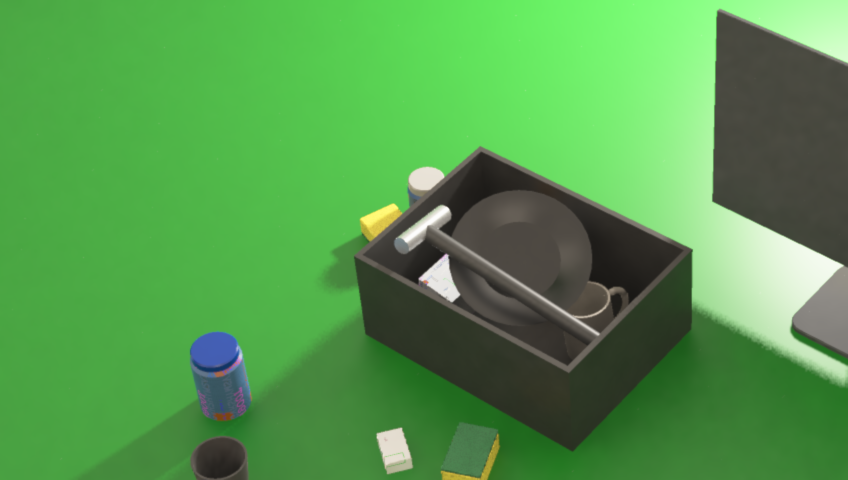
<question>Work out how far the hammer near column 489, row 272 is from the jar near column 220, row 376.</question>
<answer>42 centimeters</answer>
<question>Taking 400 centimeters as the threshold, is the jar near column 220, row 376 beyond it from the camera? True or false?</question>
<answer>False</answer>
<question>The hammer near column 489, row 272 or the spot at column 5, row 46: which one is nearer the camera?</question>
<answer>The hammer near column 489, row 272</answer>
